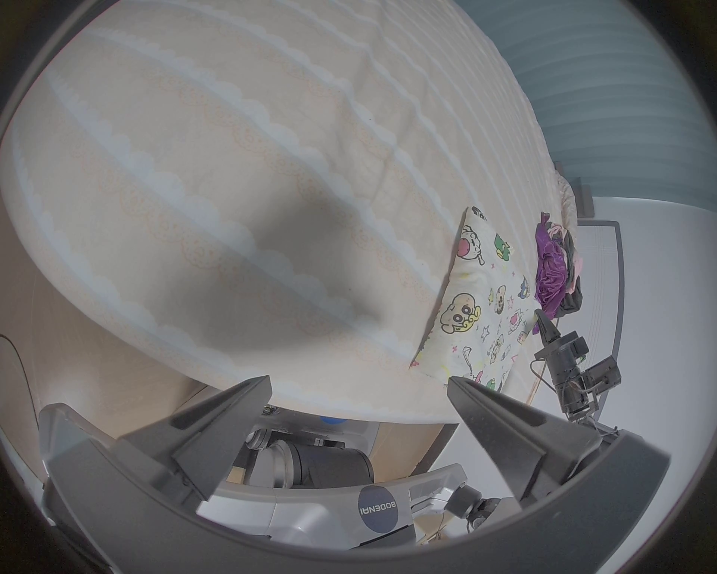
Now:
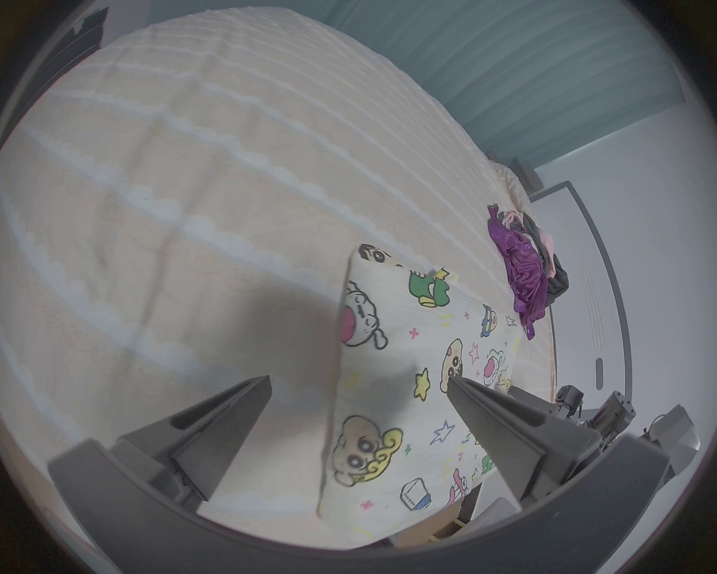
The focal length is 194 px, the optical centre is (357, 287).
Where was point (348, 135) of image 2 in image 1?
[473, 124]
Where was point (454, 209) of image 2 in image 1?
[519, 205]
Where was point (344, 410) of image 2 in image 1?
[456, 291]
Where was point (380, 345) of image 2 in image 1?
[481, 263]
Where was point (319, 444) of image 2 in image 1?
[429, 313]
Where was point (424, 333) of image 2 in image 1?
[496, 269]
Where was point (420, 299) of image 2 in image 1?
[497, 250]
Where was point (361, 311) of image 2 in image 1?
[473, 242]
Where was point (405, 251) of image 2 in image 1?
[488, 221]
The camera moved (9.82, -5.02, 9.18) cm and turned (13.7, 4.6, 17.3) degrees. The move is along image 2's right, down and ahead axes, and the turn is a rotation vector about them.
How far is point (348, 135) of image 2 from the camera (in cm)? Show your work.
Match in image 1: (473, 124)
Lens distortion: too large to triangulate
Depth by eye ≈ 20.5 cm
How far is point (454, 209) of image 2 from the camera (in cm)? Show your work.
Match in image 1: (519, 205)
Lens distortion: too large to triangulate
Depth by eye ≈ 31.4 cm
